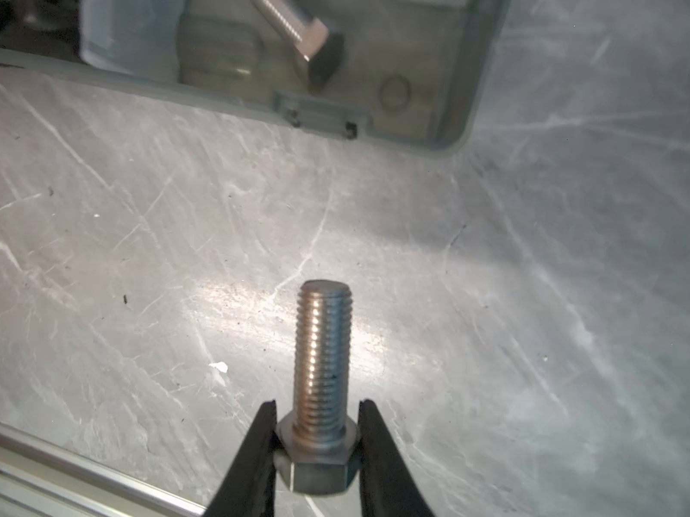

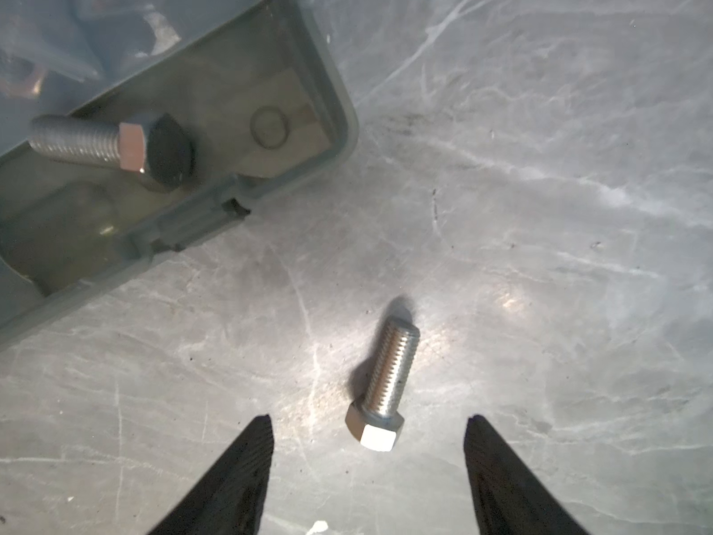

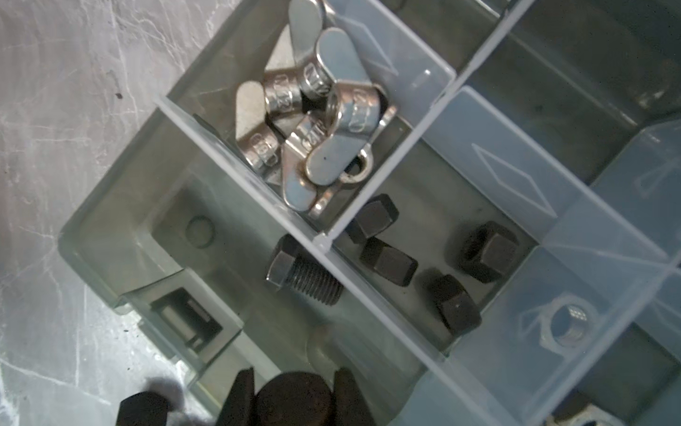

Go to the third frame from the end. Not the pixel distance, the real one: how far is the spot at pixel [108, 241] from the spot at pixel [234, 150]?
About 11.1cm.
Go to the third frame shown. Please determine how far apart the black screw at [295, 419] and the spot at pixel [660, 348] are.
Roughly 16.6cm.
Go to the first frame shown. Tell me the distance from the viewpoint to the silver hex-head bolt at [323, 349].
It's 7.4cm away.
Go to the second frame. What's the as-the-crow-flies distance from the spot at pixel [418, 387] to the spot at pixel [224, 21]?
Straight line: 16.8cm.
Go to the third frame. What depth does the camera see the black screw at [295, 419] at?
It's 7.3cm away.
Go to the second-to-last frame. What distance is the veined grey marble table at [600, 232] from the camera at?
The camera is 13.5cm from the veined grey marble table at [600, 232].
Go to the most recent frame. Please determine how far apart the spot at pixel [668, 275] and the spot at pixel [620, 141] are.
That's roughly 8.0cm.
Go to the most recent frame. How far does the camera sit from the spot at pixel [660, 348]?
Close to 15.6cm.
